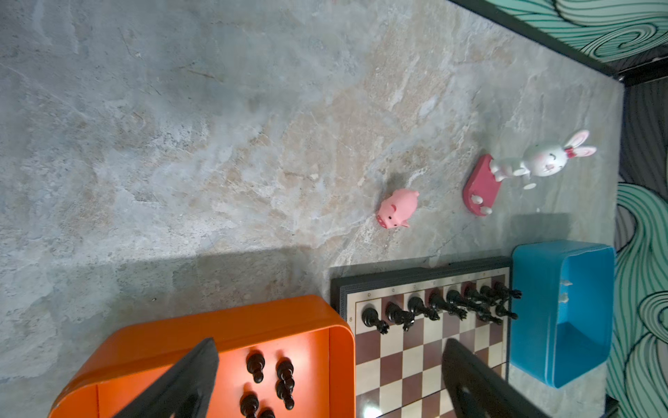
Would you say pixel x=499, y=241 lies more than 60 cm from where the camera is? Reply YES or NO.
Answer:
NO
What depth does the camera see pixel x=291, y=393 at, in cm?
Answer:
21.5 cm
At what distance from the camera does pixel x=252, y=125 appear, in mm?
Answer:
206 mm
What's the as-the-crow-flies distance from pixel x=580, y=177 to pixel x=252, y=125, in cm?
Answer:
60.0 cm
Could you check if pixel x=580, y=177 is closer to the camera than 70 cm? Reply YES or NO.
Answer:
YES
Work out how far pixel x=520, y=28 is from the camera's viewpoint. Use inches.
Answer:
14.6 in
